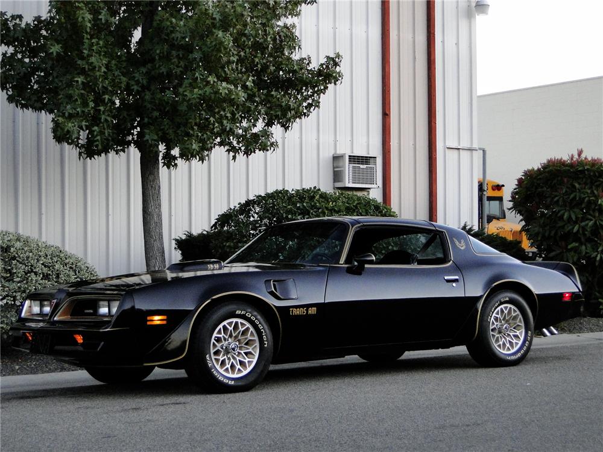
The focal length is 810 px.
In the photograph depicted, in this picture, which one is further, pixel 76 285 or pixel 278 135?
pixel 278 135

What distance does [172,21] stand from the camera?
9680 mm

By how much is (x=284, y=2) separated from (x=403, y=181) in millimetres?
6447

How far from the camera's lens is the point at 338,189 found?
1543 cm

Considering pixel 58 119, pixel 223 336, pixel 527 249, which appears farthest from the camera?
pixel 527 249

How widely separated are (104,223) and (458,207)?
317 inches

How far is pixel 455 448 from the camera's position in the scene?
4.71 m

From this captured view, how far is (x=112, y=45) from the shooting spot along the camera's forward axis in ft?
32.6

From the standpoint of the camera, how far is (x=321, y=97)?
15.5 metres

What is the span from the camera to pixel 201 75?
961cm

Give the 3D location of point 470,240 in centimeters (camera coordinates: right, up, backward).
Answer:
(168, -14, -809)

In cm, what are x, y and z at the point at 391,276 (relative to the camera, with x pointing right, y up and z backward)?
(81, -45, -728)

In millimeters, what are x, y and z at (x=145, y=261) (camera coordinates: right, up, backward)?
(-2575, -591, -13391)

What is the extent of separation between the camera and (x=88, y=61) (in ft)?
31.1

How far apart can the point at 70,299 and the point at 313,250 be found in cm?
216

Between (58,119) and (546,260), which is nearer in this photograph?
(58,119)

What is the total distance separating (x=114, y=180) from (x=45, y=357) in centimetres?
516

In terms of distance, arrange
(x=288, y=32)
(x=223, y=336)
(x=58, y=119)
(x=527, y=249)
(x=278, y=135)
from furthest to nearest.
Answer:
(x=527, y=249) → (x=278, y=135) → (x=288, y=32) → (x=58, y=119) → (x=223, y=336)

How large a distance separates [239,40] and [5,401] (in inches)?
214

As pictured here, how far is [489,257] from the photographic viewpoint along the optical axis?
804cm

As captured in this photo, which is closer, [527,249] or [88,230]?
[88,230]

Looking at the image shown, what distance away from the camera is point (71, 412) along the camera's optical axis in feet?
19.0

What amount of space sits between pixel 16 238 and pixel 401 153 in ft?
31.8
